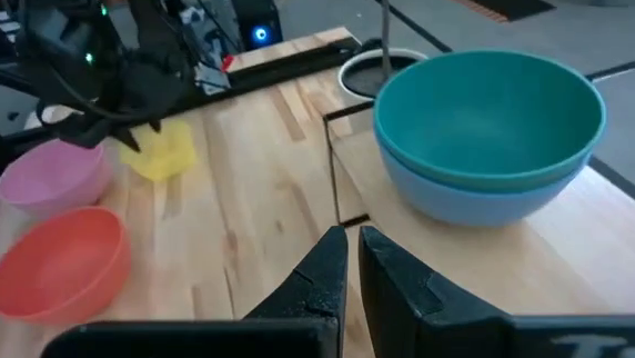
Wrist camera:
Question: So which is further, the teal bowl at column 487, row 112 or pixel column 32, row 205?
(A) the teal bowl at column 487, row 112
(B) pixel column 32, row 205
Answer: B

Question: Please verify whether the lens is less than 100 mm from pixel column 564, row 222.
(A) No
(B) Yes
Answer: A

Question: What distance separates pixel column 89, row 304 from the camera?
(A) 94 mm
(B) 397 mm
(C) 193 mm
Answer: B

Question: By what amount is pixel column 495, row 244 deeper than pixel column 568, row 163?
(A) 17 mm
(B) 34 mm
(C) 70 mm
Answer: C

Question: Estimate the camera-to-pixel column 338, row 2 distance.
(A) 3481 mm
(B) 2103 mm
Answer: A

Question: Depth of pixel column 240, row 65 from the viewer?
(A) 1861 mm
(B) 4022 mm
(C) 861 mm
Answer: C

